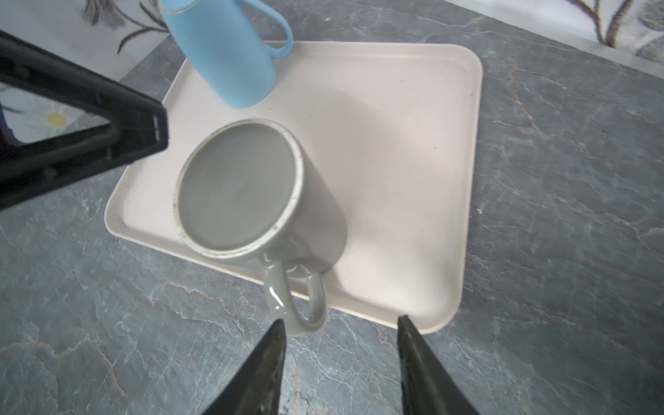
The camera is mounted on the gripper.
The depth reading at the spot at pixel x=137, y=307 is 0.239 metres.
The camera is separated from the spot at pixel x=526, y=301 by 0.179 metres.
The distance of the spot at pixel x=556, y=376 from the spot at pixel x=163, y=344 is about 0.323 metres.
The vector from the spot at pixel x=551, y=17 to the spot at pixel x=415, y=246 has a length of 0.302 metres.
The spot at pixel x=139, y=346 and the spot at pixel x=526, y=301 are 0.344 metres apart.
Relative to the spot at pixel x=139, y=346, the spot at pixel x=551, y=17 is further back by 0.044 metres.
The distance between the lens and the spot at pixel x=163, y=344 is 0.222 metres.
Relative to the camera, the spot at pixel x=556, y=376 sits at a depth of 0.162 metres.
